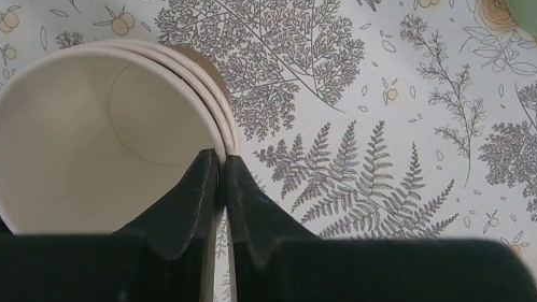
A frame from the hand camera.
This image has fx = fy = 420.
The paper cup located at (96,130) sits 2.9 inches from the gripper's fingertips.
